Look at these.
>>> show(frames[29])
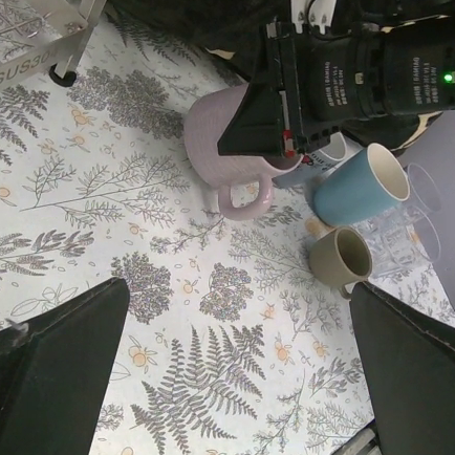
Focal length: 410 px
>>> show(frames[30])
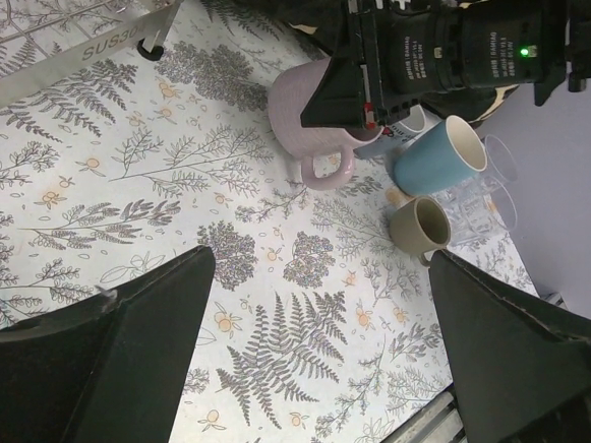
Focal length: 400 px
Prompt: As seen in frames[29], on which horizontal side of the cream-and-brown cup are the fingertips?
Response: Left.

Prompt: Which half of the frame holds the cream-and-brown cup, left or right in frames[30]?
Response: Right.

